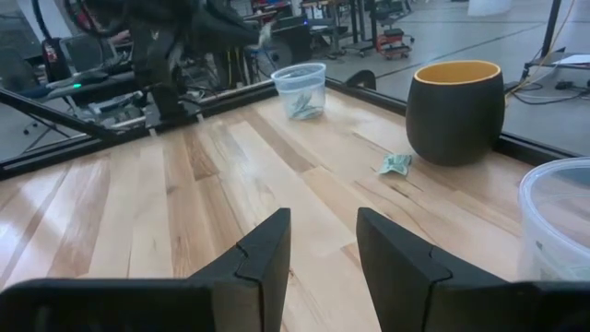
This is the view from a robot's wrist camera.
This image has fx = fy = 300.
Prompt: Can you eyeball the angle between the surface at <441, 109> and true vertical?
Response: approx. 8°

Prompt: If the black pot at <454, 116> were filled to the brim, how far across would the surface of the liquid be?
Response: approx. 7.8 cm

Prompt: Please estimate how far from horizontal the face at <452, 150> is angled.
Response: approx. 77°

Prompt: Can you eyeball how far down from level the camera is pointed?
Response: approx. 30°

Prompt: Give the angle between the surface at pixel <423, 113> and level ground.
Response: approx. 85°

